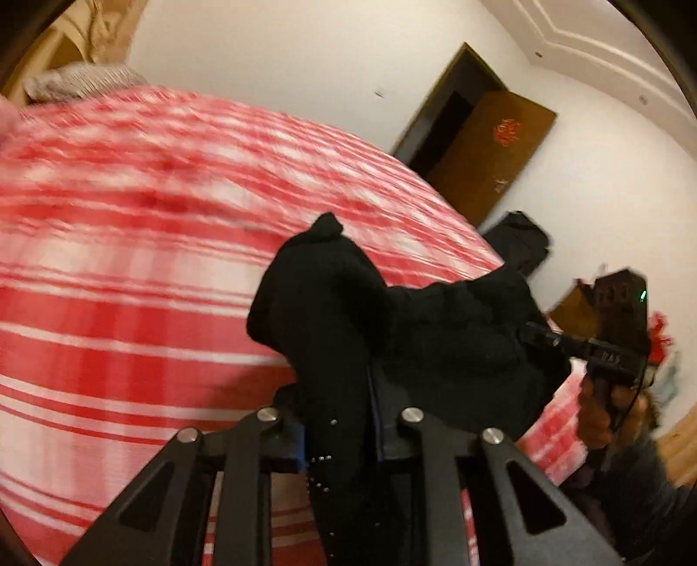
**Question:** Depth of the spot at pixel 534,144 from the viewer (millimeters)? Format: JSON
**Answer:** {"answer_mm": 1744}

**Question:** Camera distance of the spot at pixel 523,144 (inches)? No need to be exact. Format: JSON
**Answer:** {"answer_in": 73}

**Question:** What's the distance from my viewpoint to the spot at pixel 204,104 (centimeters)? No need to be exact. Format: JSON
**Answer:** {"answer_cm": 66}

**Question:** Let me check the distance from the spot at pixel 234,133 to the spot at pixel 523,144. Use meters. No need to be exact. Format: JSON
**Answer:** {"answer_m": 2.70}

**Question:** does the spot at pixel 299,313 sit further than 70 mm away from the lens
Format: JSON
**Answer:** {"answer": true}

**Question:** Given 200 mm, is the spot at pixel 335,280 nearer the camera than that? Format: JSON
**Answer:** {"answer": true}

